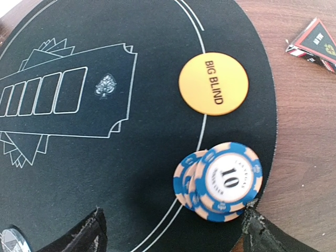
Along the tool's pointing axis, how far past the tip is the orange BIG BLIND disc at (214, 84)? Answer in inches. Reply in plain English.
The fingertips would draw level with the orange BIG BLIND disc at (214, 84) after a forward move of 2 inches.
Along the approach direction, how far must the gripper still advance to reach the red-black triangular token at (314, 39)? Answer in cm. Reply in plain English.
Ignoring sideways offset, the red-black triangular token at (314, 39) is ahead of the fingertips along the tool axis by 7 centimetres.
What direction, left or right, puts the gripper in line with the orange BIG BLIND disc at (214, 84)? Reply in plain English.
To bring the tool in line with the orange BIG BLIND disc at (214, 84), nudge it right.
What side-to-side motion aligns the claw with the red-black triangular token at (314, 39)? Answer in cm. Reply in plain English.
The sideways correction needed to align the end effector with the red-black triangular token at (314, 39) is 12 centimetres to the right.
